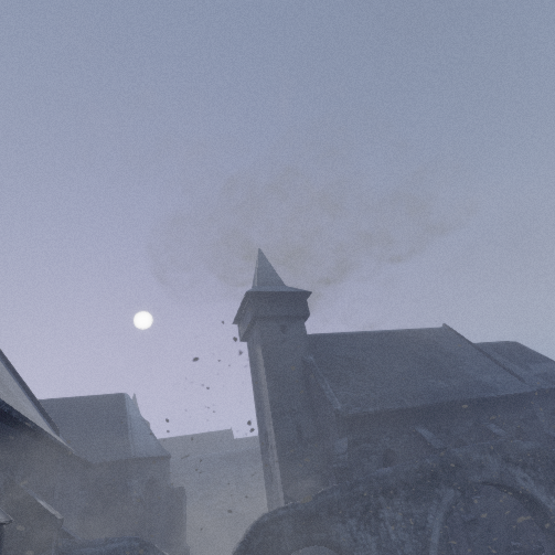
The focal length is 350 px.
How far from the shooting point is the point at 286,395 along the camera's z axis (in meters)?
19.1

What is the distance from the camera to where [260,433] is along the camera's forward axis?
20.2 meters

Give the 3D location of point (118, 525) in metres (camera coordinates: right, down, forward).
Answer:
(-8.73, 13.81, 18.78)

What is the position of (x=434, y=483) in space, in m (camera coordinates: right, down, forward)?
(5.62, 7.45, 12.05)

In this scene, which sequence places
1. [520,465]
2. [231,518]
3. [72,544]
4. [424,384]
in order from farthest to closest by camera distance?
[231,518] → [424,384] → [520,465] → [72,544]

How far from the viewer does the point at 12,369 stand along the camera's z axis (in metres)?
14.1

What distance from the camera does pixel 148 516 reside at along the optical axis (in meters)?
20.2

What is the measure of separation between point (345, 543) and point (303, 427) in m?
7.87

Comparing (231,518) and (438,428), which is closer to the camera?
(438,428)

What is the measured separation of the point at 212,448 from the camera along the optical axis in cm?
5011

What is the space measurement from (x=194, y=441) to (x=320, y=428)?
39.4 metres

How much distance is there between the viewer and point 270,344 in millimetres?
20629

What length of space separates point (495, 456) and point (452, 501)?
8.79 ft

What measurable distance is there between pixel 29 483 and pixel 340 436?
12041mm

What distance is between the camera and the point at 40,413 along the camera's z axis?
13.3 metres

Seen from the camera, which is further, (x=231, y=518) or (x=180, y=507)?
(x=231, y=518)

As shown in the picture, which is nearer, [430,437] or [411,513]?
[411,513]

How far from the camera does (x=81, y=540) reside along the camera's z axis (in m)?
10.8

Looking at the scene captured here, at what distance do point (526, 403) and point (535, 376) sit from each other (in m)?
3.43

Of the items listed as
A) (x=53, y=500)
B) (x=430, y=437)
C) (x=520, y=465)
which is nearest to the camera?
(x=53, y=500)

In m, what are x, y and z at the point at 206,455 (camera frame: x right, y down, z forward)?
(-8.12, 20.87, 39.82)

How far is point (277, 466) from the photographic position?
1724cm

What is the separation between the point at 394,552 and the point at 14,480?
11.2 m
